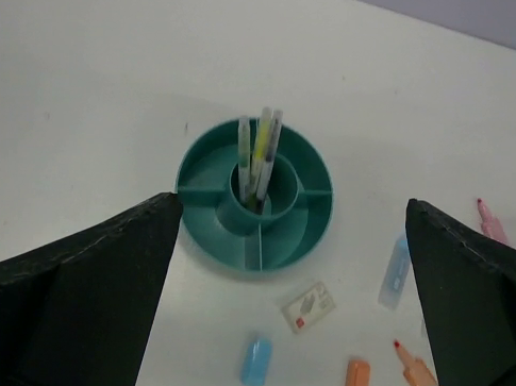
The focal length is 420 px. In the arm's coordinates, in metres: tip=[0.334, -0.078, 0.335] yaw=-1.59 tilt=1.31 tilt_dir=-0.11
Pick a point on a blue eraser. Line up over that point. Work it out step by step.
Blue eraser: pixel (256, 363)
Where the gripper would land: (195, 291)
Gap right in the image ~ 0.065 m
Gap up in the image ~ -0.067 m
Image right, in the arm's axes = (cos(yaw), sin(yaw)) = (cos(-1.59), sin(-1.59)) = (-0.019, -1.000)
Image up, in the arm's axes = (-sin(yaw), cos(yaw)) = (1.000, -0.019)
Move = gap right * image right + gap up * image up = 0.065 * (-0.019, -1.000) + (-0.067) * (1.000, -0.019) = (-0.068, -0.064) m
Target = tip + move = (0.334, -0.078) + (-0.068, -0.064) = (0.266, -0.142) m
Length of the move = sqrt((-0.068)**2 + (-0.064)**2) = 0.093 m
Lined up to begin with (within 0.02 m)? 0.093 >= 0.02, so no
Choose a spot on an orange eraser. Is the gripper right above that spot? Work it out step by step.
Orange eraser: pixel (358, 367)
Where the gripper would land: (195, 291)
Gap right in the image ~ 0.175 m
Gap up in the image ~ -0.072 m
Image right, in the arm's axes = (cos(yaw), sin(yaw)) = (cos(-1.59), sin(-1.59)) = (-0.019, -1.000)
Image up, in the arm's axes = (-sin(yaw), cos(yaw)) = (1.000, -0.019)
Move = gap right * image right + gap up * image up = 0.175 * (-0.019, -1.000) + (-0.072) * (1.000, -0.019) = (-0.075, -0.174) m
Target = tip + move = (0.334, -0.078) + (-0.075, -0.174) = (0.259, -0.252) m
Length of the move = sqrt((-0.075)**2 + (-0.174)**2) = 0.189 m
Lined up (within 0.02 m)? 0.189 >= 0.02, so no
